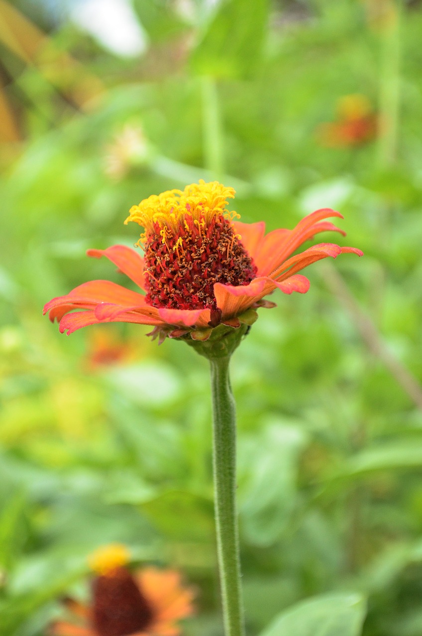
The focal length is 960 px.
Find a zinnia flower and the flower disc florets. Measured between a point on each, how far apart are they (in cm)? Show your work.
Zinnia flower: at (197, 266), depth ≈ 18.0 cm
Flower disc florets: at (190, 246), depth ≈ 18.1 cm
Offset in the image plane ≈ 0.4 cm
Depth offset = 18.1 - 18.0 = 0.1 cm
Total distance = sqrt(offset in the image plane^2 + depth offset^2) = sqrt(0.4^2 + 0.1^2) = 0.4 cm
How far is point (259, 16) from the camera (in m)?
0.27
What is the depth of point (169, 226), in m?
0.18
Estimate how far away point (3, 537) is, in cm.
23.9
